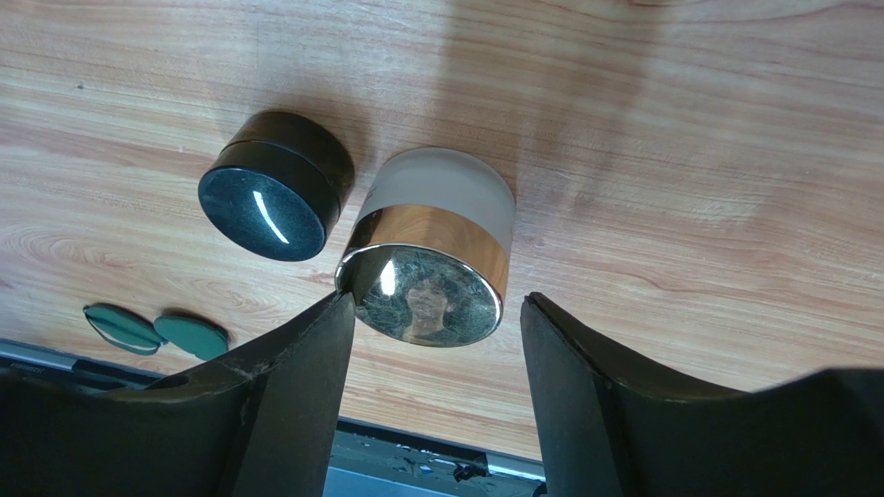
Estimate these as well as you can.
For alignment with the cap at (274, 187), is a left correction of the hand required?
yes

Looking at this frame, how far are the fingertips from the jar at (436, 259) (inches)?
about 1.0 inches

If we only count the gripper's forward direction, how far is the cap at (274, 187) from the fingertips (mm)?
about 20 millimeters

